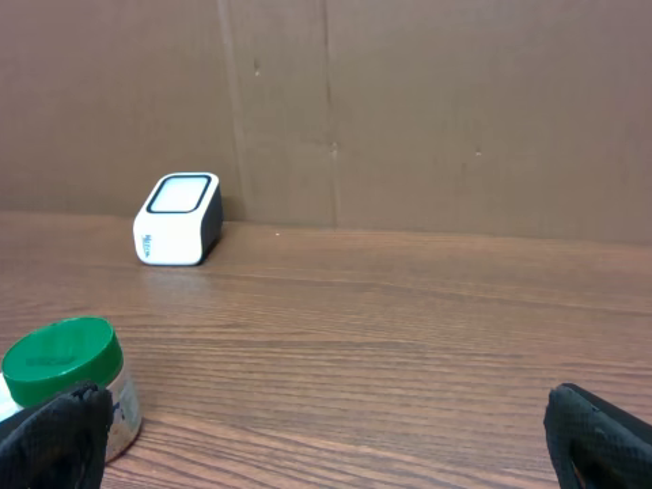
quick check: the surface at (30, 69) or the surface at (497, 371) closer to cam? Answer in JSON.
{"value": "surface at (497, 371)"}
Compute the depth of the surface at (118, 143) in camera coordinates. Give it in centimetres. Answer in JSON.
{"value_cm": 71.5}
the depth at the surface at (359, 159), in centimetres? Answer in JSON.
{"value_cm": 60.9}
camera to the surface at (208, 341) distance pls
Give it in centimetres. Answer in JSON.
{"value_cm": 42.3}
